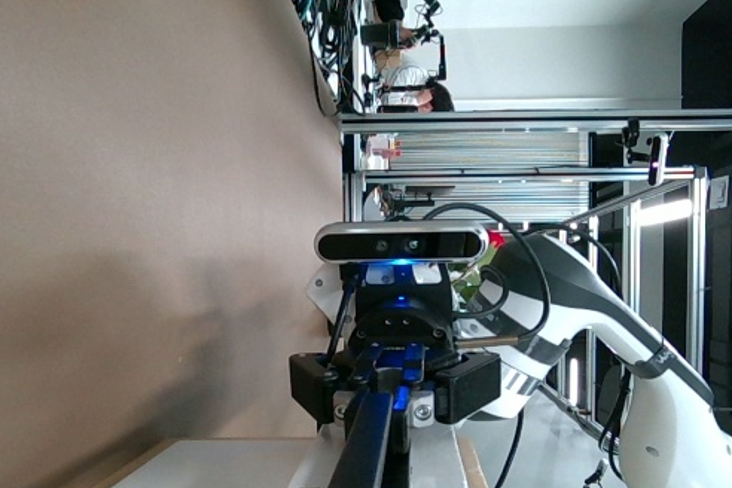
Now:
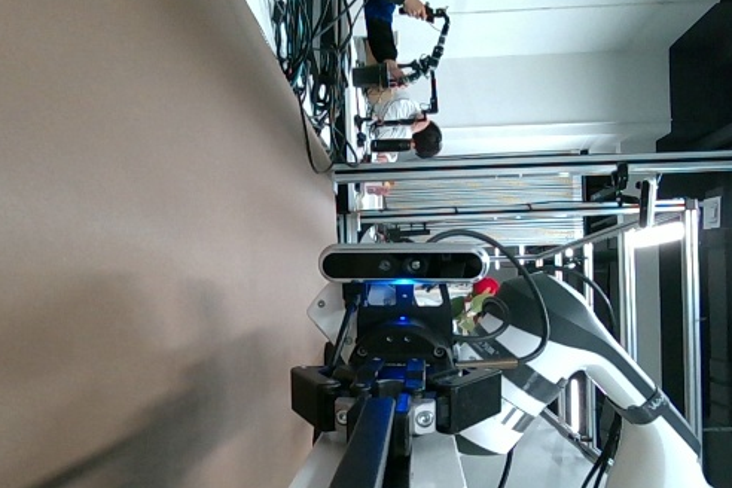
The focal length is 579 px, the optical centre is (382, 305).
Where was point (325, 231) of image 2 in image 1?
[331, 183]
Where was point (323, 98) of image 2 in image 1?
[332, 41]
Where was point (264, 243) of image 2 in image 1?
[270, 165]
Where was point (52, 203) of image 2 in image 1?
[57, 35]
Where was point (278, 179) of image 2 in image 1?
[286, 107]
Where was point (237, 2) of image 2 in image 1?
out of view
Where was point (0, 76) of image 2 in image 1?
out of view
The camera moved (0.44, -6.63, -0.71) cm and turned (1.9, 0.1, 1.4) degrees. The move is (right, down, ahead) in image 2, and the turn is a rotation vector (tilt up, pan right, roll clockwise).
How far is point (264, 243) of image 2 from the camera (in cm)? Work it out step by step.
Match in image 1: (270, 165)
Lens distortion: small
Without the rotation = (270, 165) rotated by (-1.9, -0.1, -1.4) degrees = (267, 188)
Disparity in y = 188 - 243 = -55 px
Pixels from centre = 188 - 305 = -117 px
Depth = (focal length · move down - pixels from centre · move ahead) / disparity = (579 · (-6.63) - (-117) · (-0.71)) / (-55) = (-3838.77 - 83.07) / (-55) = -3921.84 / (-55) = 71.3 cm
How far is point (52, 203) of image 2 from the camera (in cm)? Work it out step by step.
Match in image 1: (57, 35)
Lens distortion: small
Without the rotation = (57, 35) rotated by (-1.9, -0.1, -1.4) degrees = (54, 66)
Disparity in y = 66 - 203 = -137 px
Pixels from centre = 66 - 305 = -239 px
Depth = (focal length · move down - pixels from centre · move ahead) / disparity = (579 · (-6.63) - (-239) · (-0.71)) / (-137) = (-3838.77 - 169.69) / (-137) = -4008.46 / (-137) = 29.3 cm
